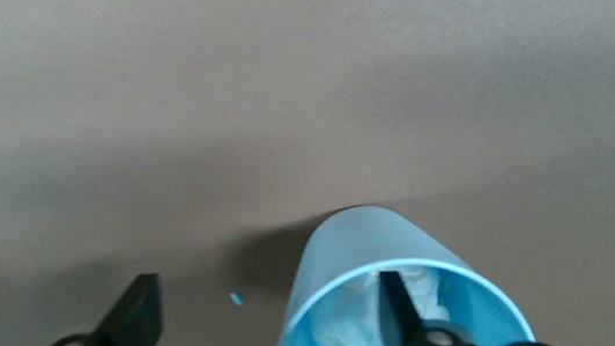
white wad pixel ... (349, 325)
